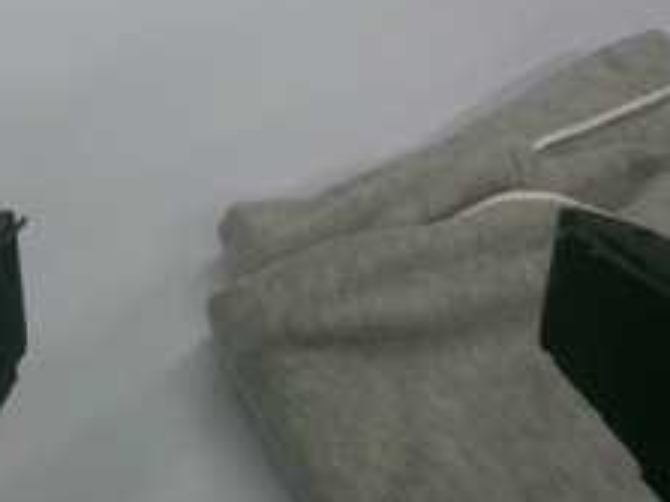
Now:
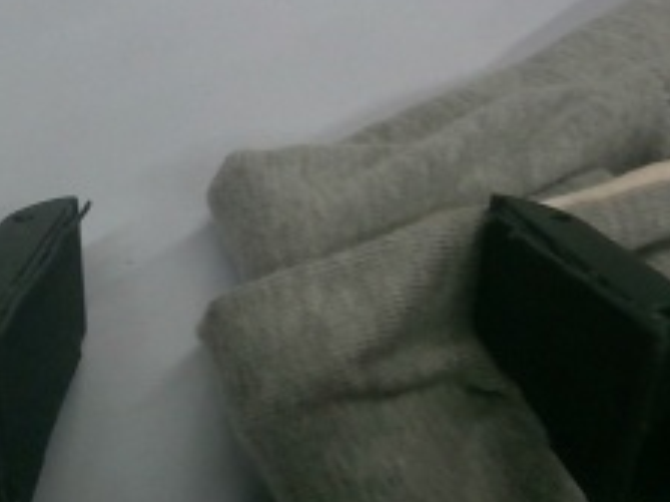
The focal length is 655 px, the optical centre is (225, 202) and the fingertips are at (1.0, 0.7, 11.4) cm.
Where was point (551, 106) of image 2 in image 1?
[440, 168]
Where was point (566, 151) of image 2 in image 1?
[450, 195]
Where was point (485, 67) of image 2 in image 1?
[414, 145]
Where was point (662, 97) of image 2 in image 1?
[508, 162]
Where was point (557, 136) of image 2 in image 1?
[444, 186]
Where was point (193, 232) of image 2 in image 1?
[210, 263]
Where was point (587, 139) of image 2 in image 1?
[463, 188]
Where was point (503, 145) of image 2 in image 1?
[407, 193]
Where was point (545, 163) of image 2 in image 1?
[437, 203]
